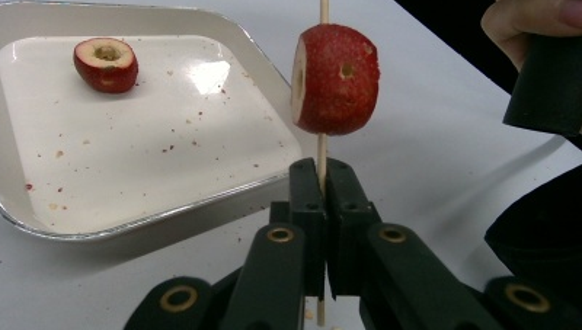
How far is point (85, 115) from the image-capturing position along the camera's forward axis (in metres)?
0.154

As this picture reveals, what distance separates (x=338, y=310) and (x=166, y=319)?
105mm

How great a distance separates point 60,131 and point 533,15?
20.0 centimetres

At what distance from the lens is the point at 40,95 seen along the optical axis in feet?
0.502

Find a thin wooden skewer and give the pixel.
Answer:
(323, 6)

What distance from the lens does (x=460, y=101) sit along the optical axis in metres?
0.326

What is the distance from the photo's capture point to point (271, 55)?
255mm

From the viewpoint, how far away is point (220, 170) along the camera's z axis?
0.533ft

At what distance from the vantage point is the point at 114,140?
0.151 m

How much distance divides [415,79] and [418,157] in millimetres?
123

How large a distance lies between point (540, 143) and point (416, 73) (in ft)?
0.477

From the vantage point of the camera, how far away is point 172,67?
19.9 cm

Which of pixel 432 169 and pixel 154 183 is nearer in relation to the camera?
pixel 154 183

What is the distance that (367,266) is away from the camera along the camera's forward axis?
6.9cm

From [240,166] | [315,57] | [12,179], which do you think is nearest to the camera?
[315,57]

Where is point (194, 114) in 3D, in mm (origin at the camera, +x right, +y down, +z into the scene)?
(-56, -29, 181)

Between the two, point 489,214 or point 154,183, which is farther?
point 489,214

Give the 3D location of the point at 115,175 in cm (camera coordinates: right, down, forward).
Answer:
(-7.9, 0.5, 14.1)
